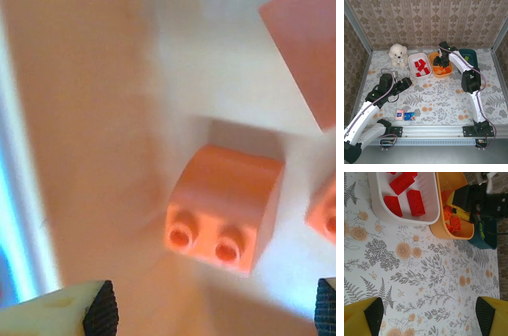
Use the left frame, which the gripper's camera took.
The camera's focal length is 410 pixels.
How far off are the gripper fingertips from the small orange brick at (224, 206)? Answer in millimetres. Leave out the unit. 41
